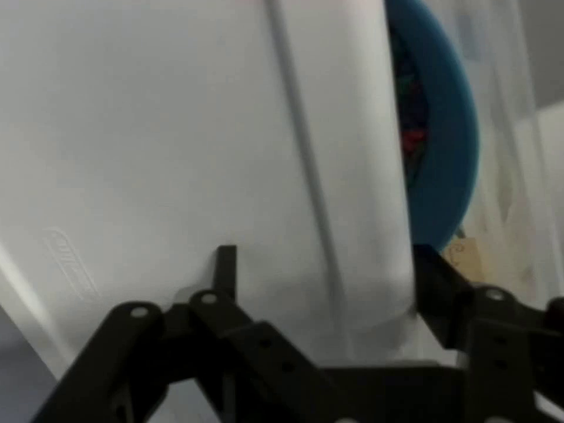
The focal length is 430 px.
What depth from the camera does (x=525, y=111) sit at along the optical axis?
0.229 metres

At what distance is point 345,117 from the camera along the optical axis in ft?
0.415

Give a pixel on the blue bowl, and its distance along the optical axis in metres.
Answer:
(452, 141), 0.160 metres

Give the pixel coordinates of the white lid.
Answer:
[150, 147]

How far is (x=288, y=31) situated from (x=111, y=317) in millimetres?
89

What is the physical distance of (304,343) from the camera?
7.06 inches

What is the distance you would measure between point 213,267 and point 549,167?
18.8 centimetres

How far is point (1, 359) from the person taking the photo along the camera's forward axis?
1.170ft

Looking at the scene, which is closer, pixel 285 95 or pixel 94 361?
pixel 94 361

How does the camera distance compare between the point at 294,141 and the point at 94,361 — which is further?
the point at 294,141

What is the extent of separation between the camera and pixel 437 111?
0.165 meters

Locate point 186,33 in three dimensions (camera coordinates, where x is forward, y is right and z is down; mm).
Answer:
(126, -28, -52)

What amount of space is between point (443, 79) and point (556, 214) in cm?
15.2

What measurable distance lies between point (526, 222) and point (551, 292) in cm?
5.4

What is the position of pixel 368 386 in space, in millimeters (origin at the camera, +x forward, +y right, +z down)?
(91, 18, 36)

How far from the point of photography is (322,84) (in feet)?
0.402

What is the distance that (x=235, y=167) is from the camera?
14.4 centimetres

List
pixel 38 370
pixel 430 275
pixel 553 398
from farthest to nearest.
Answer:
pixel 38 370
pixel 430 275
pixel 553 398

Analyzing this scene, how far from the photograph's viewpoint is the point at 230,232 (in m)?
0.159
